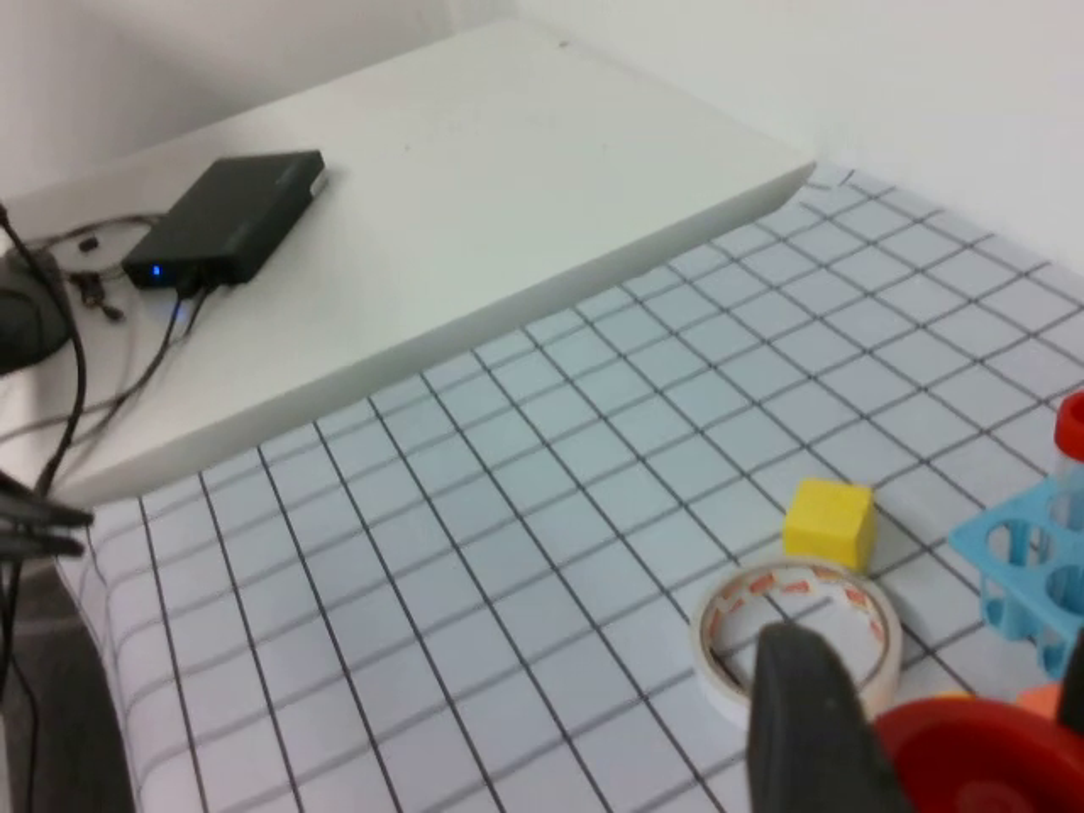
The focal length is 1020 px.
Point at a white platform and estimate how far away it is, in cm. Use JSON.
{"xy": [514, 176], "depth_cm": 93.5}
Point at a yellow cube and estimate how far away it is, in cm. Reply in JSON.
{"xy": [830, 524], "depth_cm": 47.2}
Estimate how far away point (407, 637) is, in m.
0.507
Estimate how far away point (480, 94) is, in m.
1.123
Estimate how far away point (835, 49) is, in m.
0.755
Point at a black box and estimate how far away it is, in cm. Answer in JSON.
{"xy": [221, 232], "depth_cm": 91.1}
